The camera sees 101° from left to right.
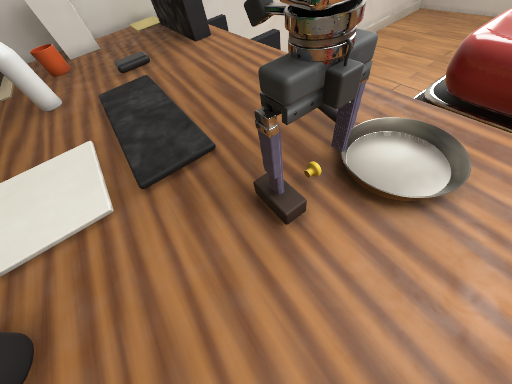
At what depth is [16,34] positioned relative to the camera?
3.451ft

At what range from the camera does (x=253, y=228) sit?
1.118 feet

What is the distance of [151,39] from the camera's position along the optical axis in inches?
40.83

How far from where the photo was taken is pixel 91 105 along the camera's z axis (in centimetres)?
69.8

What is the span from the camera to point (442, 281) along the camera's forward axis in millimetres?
259

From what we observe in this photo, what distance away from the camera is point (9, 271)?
358mm

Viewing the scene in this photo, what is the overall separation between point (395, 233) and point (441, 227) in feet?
0.207

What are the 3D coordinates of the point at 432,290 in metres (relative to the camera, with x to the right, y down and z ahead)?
(0.215, 0.120, 0.255)

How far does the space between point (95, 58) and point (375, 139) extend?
126.4cm

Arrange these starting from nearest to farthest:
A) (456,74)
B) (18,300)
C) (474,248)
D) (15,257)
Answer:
(474,248) < (18,300) < (15,257) < (456,74)

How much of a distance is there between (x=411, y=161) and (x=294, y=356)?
1.164 feet

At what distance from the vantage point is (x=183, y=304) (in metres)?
0.288

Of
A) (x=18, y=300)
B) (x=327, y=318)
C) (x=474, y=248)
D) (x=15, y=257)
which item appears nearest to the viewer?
(x=327, y=318)

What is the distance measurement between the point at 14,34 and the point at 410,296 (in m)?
1.846

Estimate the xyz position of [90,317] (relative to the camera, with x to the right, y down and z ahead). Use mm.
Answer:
(-234, 177, 296)

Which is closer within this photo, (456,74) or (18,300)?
(18,300)

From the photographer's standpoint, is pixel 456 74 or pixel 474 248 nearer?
pixel 474 248

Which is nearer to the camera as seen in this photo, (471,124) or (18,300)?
(18,300)

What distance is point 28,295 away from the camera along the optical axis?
33.0cm

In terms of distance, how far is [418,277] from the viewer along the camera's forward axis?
0.872 ft

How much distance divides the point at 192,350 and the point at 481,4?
3969 mm

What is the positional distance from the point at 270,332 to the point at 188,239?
7.21 inches

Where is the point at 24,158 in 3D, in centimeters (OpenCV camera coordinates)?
(-62.5, -9.0, 56.7)
